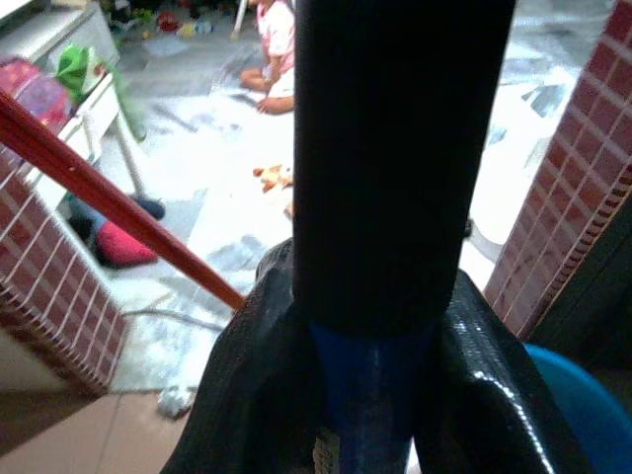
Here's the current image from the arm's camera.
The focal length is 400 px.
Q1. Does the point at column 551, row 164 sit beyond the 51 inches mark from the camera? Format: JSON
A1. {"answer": false}

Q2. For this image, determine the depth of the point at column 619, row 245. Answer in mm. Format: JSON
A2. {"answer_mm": 571}

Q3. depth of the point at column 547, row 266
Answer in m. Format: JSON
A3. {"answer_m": 0.698}

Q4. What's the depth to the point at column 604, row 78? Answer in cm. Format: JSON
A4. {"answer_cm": 53.8}

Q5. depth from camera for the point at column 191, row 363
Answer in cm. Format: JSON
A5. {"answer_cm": 91.6}

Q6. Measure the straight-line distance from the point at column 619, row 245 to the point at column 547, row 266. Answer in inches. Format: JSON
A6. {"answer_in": 5.3}

